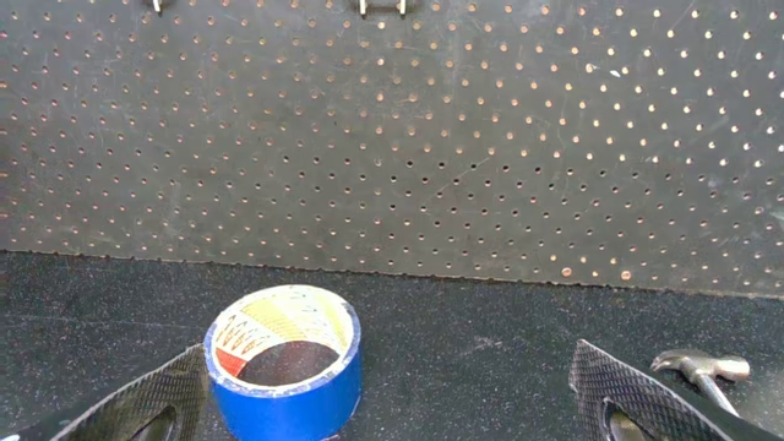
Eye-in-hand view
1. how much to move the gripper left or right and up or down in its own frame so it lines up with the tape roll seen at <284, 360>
77 mm to the left / 145 mm down
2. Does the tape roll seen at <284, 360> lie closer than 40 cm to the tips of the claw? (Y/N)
Y
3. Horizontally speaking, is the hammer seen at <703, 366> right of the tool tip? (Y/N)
Y
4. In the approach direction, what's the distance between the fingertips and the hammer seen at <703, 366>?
about 120 mm
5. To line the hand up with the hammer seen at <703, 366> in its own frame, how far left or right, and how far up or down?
208 mm to the right / 137 mm down
